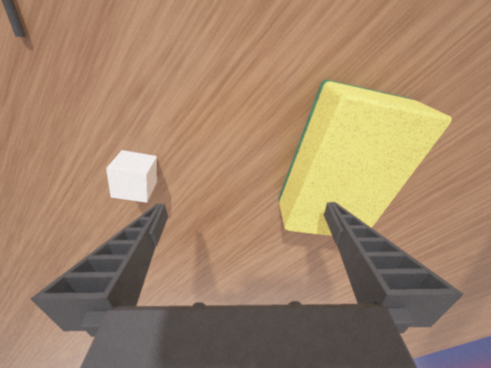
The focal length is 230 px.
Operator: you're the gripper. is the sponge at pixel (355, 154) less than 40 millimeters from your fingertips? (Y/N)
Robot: N
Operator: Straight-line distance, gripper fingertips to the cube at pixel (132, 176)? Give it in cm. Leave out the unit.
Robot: 8.3
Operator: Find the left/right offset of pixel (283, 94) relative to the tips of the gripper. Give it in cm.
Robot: 2.6 to the right
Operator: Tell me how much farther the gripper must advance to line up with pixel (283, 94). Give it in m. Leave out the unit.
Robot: 0.050
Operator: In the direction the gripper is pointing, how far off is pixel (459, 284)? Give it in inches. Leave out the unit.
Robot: 2.4
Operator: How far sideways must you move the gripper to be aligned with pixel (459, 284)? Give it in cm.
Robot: 29.0 to the right
